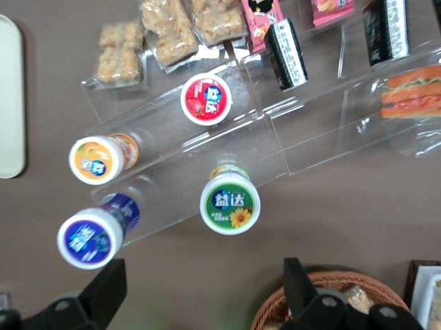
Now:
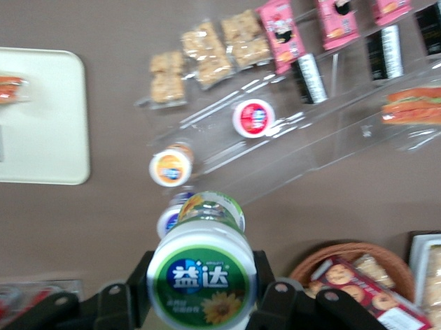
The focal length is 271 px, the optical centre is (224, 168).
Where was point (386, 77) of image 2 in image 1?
[387, 58]
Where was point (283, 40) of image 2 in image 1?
[259, 11]
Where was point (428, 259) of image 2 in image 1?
[434, 297]
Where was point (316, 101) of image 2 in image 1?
[294, 84]
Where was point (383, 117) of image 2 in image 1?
[382, 109]
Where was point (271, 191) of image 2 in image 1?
hidden
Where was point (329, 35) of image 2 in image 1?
[319, 7]
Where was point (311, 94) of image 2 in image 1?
[288, 73]
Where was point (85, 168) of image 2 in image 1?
[20, 158]
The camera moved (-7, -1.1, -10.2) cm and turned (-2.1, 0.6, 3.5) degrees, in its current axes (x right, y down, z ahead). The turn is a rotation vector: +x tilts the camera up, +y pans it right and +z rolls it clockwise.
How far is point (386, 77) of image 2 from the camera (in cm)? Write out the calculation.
Same point in image 1: (387, 58)
Lens distortion: small
Without the rotation = (387, 58) rotated by (2.1, -0.6, -3.5) degrees = (378, 37)
Shift in y = 37 - 77 = -40 px
Pixels from centre = 37 - 168 = -131 px
Depth = (focal length * move down - pixels from centre * move ahead) / shift = (271 * (-1.1) - (-131) * (-10.2)) / (-40) = (-298.1 - 1336.2) / (-40) = -1634.3 / (-40) = 40.9 cm
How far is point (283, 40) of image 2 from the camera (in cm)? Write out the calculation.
Same point in image 1: (259, 11)
Lens distortion: small
Without the rotation = (259, 11) rotated by (2.1, -0.6, -3.5) degrees = (247, -4)
Shift in y = -4 - 40 = -44 px
Pixels from centre = -4 - 168 = -172 px
Depth = (focal length * move down - pixels from centre * move ahead) / shift = (271 * (-1.1) - (-172) * (-10.2)) / (-44) = (-298.1 - 1754.4) / (-44) = -2052.5 / (-44) = 46.6 cm
